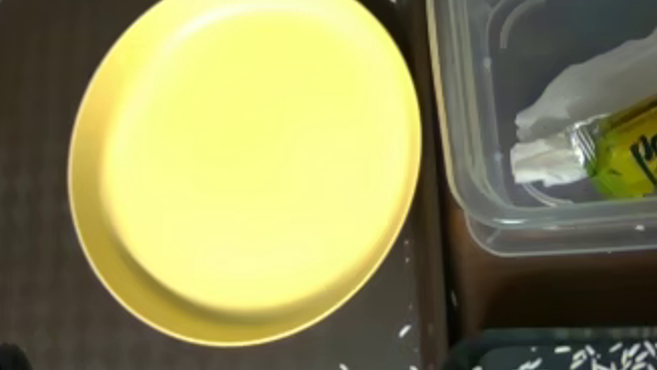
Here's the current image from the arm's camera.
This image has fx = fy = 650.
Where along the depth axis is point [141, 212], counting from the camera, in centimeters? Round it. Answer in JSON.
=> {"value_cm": 35}
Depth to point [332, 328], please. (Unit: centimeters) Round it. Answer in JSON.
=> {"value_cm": 31}
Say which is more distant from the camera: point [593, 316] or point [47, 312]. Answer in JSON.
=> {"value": "point [47, 312]"}
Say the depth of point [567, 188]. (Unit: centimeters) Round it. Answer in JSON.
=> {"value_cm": 28}
